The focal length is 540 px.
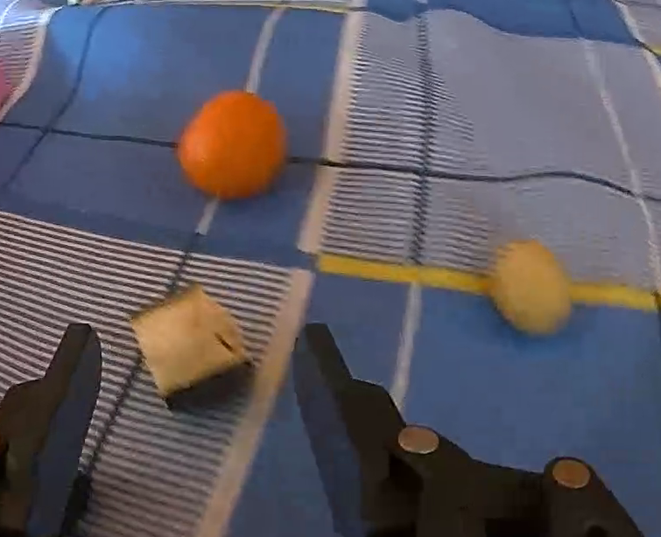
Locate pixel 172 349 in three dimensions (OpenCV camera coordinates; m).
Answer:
(-0.040, 0.022, 0.134)

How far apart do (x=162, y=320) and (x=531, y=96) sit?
183mm

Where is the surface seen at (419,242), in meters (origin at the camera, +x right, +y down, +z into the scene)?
(0.031, -0.008, 0.183)

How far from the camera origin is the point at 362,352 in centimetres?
16.1

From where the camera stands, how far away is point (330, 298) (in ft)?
0.565

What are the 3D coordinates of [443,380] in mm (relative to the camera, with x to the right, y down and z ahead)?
(34, 33, 155)

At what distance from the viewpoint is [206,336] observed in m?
0.136

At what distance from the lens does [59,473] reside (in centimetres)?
7.7

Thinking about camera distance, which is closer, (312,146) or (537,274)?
(537,274)

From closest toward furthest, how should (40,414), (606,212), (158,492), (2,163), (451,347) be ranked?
1. (40,414)
2. (158,492)
3. (451,347)
4. (606,212)
5. (2,163)

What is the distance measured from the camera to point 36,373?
0.152 m

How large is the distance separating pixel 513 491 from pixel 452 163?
0.471 feet

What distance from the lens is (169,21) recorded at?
0.245 m

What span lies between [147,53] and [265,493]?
0.207 meters

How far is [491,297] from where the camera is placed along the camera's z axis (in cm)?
17.0

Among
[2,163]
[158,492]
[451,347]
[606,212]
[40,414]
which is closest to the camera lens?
[40,414]

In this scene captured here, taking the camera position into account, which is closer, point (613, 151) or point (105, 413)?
point (105, 413)

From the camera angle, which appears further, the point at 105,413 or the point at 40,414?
the point at 105,413

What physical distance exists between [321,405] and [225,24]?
0.212 m

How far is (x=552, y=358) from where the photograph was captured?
0.516 feet

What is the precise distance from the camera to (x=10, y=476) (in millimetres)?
67

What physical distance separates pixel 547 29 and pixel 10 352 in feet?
0.941

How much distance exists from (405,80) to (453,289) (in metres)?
0.104
